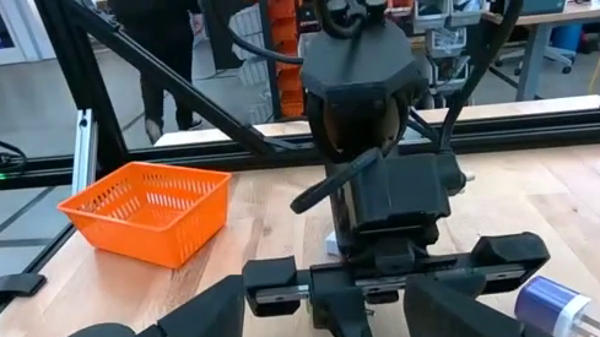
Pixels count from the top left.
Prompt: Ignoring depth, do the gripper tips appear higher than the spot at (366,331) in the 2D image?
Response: yep

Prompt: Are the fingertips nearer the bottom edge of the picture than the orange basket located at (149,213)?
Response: yep

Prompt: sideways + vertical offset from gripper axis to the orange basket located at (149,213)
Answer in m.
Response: 0.180 m left, 0.106 m down

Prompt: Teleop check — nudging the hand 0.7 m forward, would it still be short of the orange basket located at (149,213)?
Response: nope

